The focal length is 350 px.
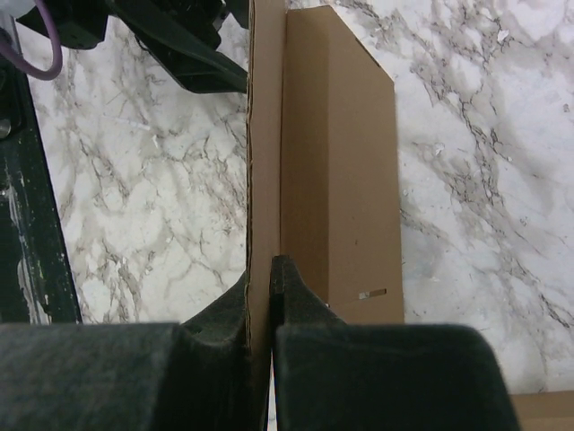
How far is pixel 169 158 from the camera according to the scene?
43.2cm

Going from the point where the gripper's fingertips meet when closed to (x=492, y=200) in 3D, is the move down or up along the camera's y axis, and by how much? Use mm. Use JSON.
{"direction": "up", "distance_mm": 33}

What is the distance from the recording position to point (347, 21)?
0.384 metres

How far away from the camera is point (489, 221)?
311mm

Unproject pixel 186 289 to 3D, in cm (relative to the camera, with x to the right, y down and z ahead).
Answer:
(-11.5, 8.1, 39.7)

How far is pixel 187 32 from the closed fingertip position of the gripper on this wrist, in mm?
208

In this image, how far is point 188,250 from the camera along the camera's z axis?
404 millimetres

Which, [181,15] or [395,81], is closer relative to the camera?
[181,15]

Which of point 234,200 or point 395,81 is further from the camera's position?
point 234,200

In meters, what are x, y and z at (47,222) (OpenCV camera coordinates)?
(-0.335, 0.007, 0.484)

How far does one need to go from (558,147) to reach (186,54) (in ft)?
1.052

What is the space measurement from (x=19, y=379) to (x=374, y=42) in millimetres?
410

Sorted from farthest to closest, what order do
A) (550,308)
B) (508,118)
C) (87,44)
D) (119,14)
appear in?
(87,44)
(508,118)
(550,308)
(119,14)

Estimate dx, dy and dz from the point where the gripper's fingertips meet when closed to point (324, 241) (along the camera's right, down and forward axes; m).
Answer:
(0.027, -0.005, 0.051)

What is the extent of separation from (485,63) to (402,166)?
0.408 feet

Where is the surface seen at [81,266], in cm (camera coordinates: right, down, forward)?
(-26.8, 6.3, 45.1)

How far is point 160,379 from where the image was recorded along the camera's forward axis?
31 millimetres

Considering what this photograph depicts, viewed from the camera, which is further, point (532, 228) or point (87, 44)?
point (87, 44)

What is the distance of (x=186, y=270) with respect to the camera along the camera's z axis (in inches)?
15.80

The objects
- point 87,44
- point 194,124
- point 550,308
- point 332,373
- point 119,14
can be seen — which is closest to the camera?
point 332,373

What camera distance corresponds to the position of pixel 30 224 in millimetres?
493

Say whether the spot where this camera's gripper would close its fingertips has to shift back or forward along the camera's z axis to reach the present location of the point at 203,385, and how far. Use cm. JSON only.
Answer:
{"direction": "back", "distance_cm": 10.8}

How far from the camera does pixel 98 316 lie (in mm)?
432

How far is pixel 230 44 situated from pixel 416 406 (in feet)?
1.529

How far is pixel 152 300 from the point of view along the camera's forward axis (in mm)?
410

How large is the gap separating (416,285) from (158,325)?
0.320 metres

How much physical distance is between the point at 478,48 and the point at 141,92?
1.306ft
